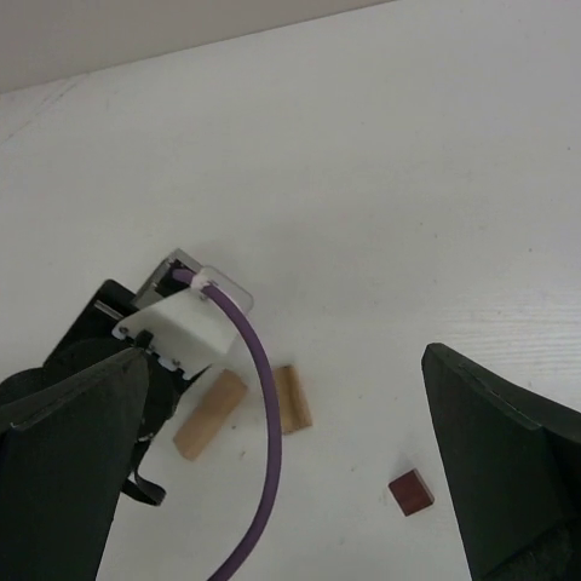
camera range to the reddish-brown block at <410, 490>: 40 centimeters.
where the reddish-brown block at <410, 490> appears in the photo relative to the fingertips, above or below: Below.
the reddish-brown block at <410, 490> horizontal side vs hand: Right.
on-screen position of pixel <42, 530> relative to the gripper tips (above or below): Below.
